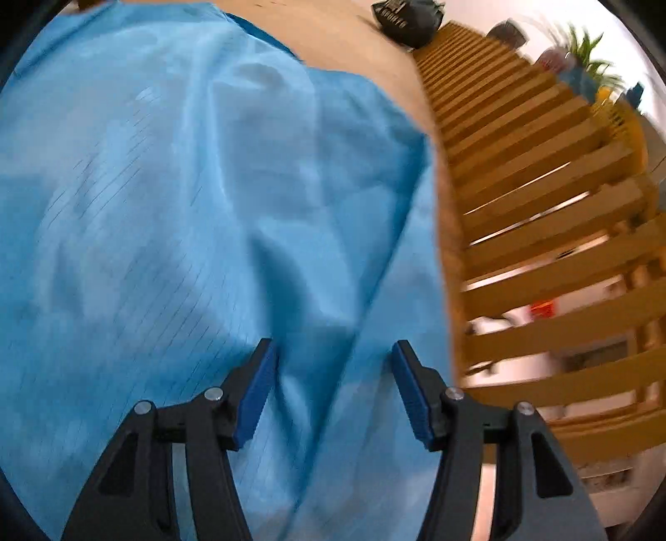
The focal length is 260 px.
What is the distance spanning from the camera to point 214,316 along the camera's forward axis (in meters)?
0.096

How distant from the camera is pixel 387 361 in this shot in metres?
0.126

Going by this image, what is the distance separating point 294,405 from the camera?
0.105m

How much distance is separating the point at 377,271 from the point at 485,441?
0.105m

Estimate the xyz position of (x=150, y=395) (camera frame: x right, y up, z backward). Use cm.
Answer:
(-7.7, -5.0, -7.8)

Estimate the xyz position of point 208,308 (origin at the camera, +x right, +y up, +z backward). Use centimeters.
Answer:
(-5.1, -1.3, -9.4)

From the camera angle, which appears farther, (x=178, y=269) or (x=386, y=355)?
(x=386, y=355)

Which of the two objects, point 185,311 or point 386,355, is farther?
point 386,355

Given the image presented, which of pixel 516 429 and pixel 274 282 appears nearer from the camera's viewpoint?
pixel 516 429

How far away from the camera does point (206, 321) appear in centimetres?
9.3

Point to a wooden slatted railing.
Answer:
(541, 187)

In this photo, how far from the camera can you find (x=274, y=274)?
0.389 ft

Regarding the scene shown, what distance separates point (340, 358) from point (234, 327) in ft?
0.169

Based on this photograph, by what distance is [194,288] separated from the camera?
9.1cm

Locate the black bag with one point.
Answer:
[406, 21]

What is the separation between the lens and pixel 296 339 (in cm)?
11.5

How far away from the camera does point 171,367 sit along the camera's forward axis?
0.279ft

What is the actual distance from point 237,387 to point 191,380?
0.031 m

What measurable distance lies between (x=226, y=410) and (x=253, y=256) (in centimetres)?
7.2
